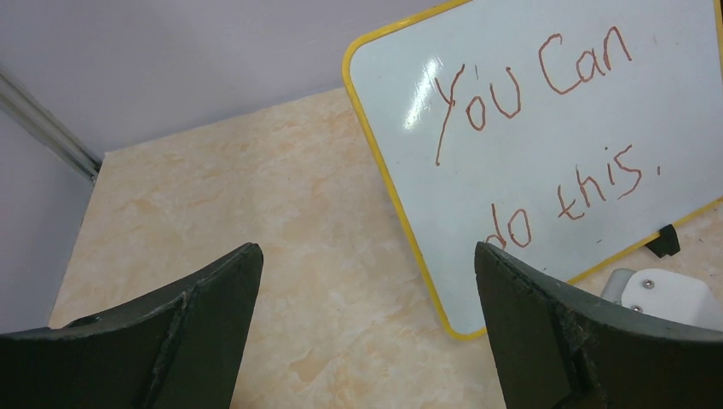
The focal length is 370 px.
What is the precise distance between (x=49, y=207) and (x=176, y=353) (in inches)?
26.51

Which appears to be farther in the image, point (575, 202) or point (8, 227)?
point (8, 227)

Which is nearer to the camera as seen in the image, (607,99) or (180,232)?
(607,99)

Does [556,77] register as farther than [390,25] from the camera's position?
Yes

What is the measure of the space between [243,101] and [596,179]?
1.844ft

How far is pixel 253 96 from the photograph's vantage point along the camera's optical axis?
654 mm

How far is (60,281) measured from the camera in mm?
556

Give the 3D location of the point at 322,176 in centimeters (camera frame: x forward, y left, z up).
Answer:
(53.7, 6.5, 4.1)

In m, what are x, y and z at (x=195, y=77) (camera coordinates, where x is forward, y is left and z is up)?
(0.605, 0.284, 0.211)

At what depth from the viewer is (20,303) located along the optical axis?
491 millimetres

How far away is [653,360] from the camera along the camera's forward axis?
0.056 meters

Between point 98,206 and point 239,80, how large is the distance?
30.3cm

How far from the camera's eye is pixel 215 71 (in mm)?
604

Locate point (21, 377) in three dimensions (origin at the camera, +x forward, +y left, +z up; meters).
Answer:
(0.050, 0.047, -0.024)

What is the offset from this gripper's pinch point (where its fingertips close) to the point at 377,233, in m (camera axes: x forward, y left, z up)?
(0.313, -0.012, -0.016)

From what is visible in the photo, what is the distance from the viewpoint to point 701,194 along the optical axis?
37.3 centimetres

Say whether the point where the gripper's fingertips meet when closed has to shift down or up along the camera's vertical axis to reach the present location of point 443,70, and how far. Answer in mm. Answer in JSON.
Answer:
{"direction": "up", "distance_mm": 125}

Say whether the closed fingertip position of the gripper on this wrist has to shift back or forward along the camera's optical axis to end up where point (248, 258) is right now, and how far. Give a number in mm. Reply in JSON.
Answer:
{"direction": "back", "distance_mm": 19}

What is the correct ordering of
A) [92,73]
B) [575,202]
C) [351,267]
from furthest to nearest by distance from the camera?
[92,73] → [351,267] → [575,202]

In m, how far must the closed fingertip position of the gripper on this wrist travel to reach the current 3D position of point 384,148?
0.154

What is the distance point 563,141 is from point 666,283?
0.153 meters

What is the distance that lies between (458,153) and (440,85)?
5.7 cm

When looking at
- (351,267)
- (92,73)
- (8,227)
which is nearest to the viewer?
(351,267)

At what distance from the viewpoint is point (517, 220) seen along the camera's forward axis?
32.9 cm

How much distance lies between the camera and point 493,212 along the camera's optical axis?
1.057ft

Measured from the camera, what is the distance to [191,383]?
9.1 centimetres

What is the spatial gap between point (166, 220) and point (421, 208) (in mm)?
410
